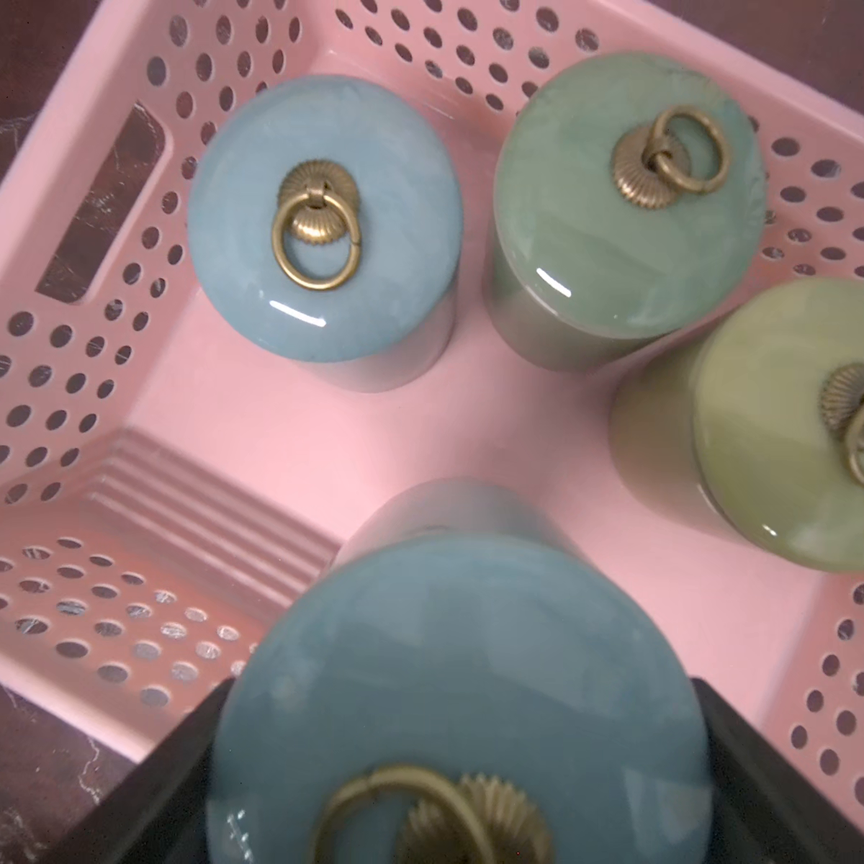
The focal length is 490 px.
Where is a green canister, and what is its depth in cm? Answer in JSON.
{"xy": [795, 430], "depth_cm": 13.0}
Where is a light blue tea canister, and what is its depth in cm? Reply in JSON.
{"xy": [324, 208], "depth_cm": 12.8}
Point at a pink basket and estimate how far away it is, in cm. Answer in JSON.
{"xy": [89, 529], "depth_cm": 21.4}
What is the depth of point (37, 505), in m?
0.20
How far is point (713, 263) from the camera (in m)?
0.14
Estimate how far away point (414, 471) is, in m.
0.22
